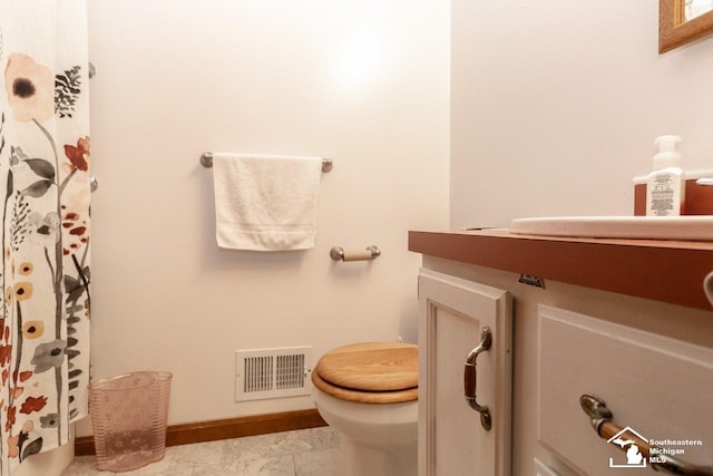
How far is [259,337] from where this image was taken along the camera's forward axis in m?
1.57

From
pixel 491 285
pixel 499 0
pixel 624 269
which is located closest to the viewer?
pixel 624 269

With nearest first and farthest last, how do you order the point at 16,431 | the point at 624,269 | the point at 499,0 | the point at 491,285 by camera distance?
the point at 624,269, the point at 491,285, the point at 16,431, the point at 499,0

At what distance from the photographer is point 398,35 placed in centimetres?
170

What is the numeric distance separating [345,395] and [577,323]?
0.70 m

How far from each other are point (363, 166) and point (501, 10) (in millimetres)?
735

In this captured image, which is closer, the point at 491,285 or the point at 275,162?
the point at 491,285

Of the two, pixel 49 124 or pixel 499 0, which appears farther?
pixel 499 0

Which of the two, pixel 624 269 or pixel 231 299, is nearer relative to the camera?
pixel 624 269

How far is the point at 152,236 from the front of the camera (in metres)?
1.46

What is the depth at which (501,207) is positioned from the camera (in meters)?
1.35

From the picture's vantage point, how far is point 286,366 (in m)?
1.59

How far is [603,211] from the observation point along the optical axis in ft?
3.11

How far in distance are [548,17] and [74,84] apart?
1.47m

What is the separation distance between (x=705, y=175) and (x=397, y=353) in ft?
2.76

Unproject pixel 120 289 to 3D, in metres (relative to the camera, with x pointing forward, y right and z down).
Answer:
(1.44, -0.85, 0.18)

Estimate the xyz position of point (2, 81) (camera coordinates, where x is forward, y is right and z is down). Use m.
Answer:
(0.94, -0.82, -0.36)

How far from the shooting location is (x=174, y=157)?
148 cm

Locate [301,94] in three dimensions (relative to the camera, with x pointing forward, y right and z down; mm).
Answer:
(1596, -219, -572)

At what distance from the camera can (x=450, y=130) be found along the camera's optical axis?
176cm

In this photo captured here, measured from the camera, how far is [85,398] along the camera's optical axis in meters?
1.33

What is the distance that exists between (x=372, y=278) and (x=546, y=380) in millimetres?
1260

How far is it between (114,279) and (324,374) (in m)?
0.89
